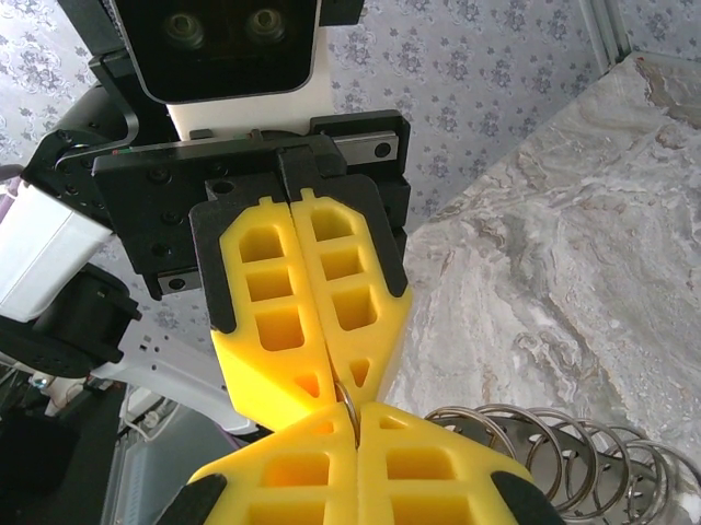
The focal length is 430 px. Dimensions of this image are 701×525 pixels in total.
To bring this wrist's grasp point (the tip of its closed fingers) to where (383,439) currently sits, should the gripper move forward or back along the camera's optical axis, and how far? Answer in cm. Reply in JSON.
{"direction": "back", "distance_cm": 2.0}

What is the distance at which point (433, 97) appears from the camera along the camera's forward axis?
2.355ft

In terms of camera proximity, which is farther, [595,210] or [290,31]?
[595,210]

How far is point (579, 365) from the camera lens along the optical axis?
47.0 cm

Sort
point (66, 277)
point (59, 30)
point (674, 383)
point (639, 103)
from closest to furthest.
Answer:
point (66, 277) < point (674, 383) < point (59, 30) < point (639, 103)

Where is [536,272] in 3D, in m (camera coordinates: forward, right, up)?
(0.573, 0.247, -0.013)

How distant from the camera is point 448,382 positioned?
55.9 cm

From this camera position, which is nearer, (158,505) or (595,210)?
(595,210)

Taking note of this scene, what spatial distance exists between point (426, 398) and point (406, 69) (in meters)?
0.50

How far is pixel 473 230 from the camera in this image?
0.69 m

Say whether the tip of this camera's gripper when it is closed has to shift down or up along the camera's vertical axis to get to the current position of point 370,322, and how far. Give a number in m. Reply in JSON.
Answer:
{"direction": "up", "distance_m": 0.020}

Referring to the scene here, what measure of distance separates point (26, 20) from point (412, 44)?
0.52 metres

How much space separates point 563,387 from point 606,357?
0.06m

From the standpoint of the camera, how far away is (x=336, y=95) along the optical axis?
2.207ft

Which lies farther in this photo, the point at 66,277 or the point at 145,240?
the point at 66,277

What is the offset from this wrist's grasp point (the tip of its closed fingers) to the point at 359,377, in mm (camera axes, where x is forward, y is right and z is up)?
(8, 1, 8)

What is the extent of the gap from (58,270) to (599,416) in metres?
0.51

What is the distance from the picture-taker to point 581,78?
77.0cm

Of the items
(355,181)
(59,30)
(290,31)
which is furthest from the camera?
(59,30)

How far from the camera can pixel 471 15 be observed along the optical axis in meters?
0.66

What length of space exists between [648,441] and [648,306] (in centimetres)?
15.2

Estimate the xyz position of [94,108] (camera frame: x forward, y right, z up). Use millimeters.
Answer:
(219, -133, 80)

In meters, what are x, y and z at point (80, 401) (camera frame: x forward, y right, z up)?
(1.259, -0.807, -0.414)

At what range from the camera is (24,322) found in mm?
361

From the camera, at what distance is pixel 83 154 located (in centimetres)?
21.1

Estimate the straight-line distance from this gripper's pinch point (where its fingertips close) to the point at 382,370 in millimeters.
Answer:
14

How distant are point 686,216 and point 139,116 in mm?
569
